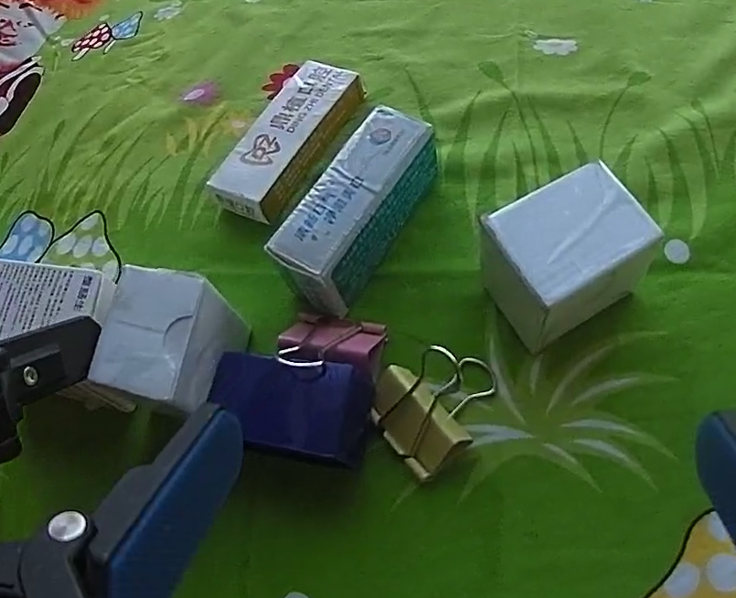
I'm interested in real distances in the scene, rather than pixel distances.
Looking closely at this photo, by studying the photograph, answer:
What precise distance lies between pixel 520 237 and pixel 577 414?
0.199 feet

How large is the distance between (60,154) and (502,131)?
0.794ft

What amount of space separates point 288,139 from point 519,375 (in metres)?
0.130

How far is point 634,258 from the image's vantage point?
0.480 ft

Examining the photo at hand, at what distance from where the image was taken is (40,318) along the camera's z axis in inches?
6.85

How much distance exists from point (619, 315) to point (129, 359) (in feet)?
0.520

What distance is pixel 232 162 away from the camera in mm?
224

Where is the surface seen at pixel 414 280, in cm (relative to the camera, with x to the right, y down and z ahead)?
(1.7, -0.7, 20.0)

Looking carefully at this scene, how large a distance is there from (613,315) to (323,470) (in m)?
0.109

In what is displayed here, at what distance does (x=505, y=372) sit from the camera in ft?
0.585

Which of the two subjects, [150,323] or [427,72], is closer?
[150,323]

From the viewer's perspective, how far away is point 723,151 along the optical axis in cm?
19.6

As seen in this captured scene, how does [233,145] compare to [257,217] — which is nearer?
[257,217]

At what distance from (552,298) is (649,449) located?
63 millimetres

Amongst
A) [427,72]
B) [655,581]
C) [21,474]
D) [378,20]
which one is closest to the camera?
[655,581]

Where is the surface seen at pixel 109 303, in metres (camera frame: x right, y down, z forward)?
(-0.087, 0.003, 0.174)

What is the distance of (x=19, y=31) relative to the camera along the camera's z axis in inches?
13.52

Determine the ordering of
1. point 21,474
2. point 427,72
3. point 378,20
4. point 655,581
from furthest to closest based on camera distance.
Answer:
point 378,20 → point 427,72 → point 21,474 → point 655,581

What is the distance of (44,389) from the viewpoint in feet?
0.459

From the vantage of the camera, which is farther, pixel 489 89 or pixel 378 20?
pixel 378 20

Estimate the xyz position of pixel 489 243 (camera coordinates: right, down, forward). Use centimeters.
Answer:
(3.5, -1.6, 16.1)

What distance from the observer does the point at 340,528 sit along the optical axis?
0.549 feet

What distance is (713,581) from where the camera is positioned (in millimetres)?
132
